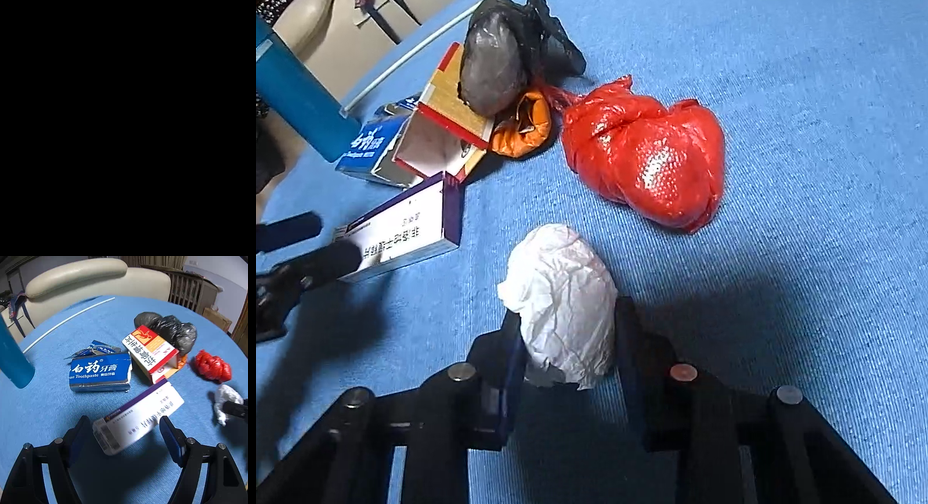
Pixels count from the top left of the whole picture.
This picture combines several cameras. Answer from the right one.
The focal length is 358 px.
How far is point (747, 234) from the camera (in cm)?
12.7
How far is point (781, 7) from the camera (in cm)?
19.7
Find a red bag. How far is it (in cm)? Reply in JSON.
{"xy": [649, 161], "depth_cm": 11.6}
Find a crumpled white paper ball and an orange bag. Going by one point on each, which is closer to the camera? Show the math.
Crumpled white paper ball: pixel (565, 300), depth ~ 9.8 cm
Orange bag: pixel (525, 126), depth ~ 19.0 cm
Comparison: 9.8 < 19.0
Closer: crumpled white paper ball
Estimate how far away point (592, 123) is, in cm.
13.1
